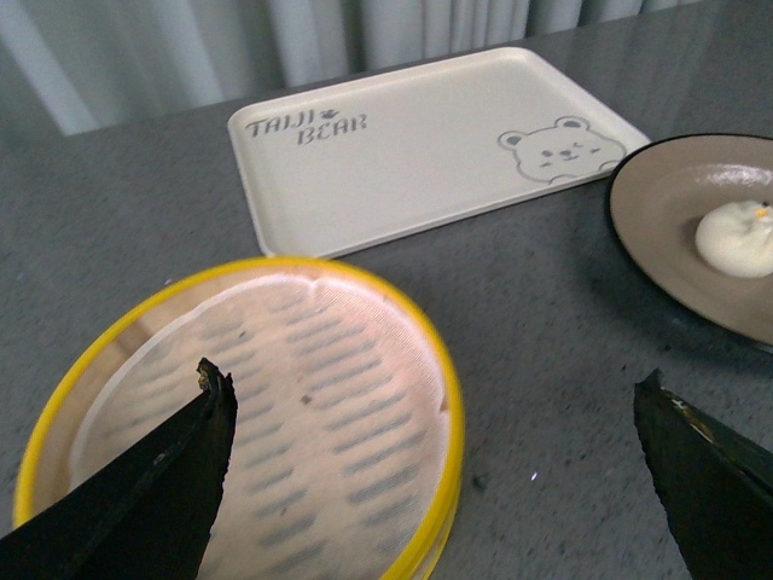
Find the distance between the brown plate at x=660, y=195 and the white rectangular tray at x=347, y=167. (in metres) Around 0.282 metres.
